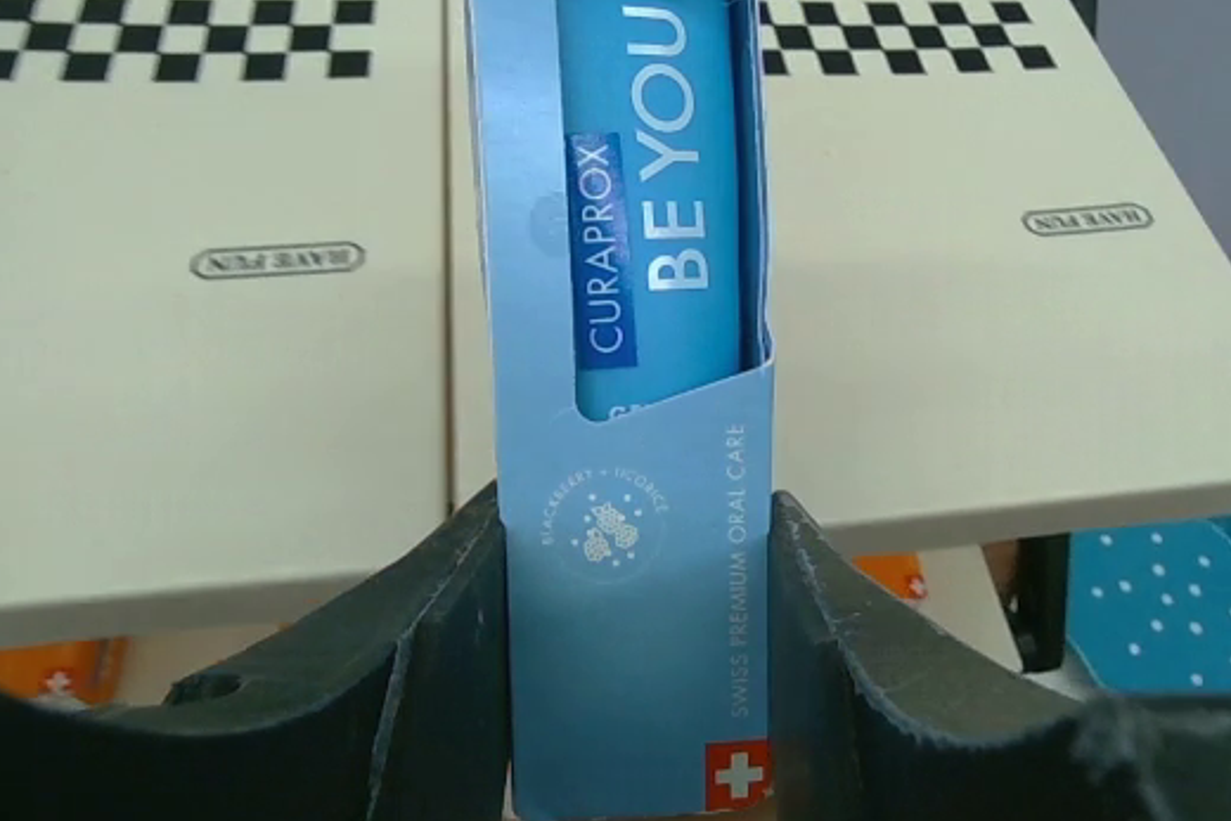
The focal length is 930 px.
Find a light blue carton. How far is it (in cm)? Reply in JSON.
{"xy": [611, 13], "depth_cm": 12.4}
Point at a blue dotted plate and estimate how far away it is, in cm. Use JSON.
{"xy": [1184, 609], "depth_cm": 66.4}
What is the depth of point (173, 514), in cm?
19.3
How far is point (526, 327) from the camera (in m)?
0.120
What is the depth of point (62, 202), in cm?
23.5
